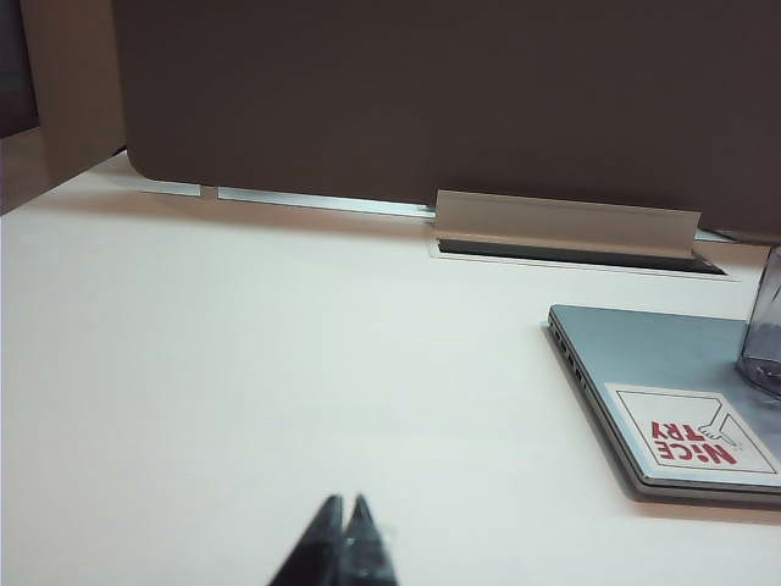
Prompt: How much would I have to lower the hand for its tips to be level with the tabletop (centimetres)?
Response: 17.2

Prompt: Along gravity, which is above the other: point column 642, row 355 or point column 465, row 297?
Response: point column 642, row 355

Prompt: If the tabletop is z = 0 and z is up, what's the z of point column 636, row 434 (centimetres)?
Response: 2.1

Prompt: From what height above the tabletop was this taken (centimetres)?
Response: 24.8

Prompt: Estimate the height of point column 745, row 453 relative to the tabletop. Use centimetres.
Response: 2.0

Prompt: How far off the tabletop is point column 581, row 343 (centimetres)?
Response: 2.2

